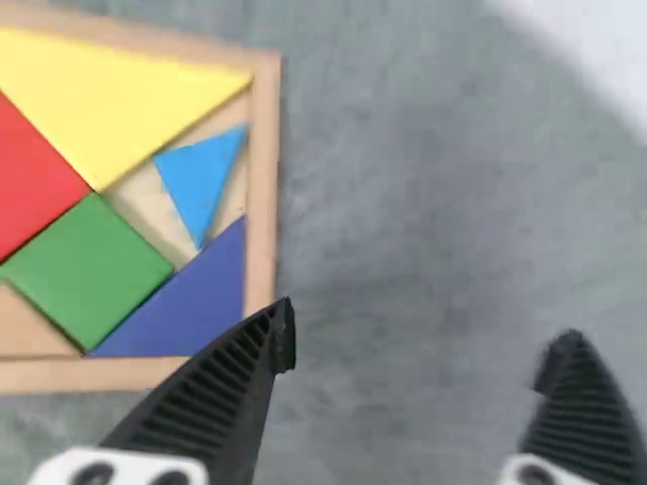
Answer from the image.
Operator: Which is more close to camera, the surface at <377, 325> or the surface at <622, 37>?
Robot: the surface at <377, 325>
Operator: Of the surface at <352, 311> and the surface at <567, 221>, which lies nearer to the camera?
Robot: the surface at <352, 311>
Operator: For my depth test, please say which of the surface at <84, 353> and the surface at <619, 225> is the farther object.
Robot: the surface at <619, 225>
Operator: In this image, is the surface at <89, 414> over 38 centimetres away from the camera? (yes/no)
Robot: no
